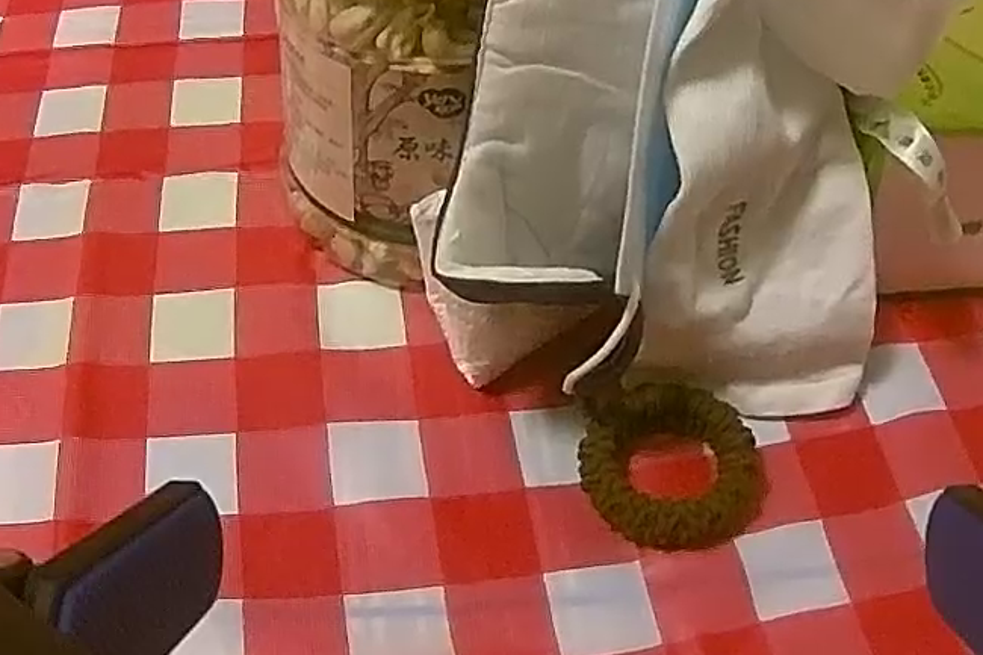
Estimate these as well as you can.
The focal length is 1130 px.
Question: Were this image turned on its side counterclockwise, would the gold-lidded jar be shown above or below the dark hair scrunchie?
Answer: Below.

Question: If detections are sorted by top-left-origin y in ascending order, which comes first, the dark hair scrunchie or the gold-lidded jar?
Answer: The gold-lidded jar.

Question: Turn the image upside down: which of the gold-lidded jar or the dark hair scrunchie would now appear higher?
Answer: The dark hair scrunchie.

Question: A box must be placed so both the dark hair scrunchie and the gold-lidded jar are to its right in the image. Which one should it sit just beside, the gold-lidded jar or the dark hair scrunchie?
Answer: The gold-lidded jar.

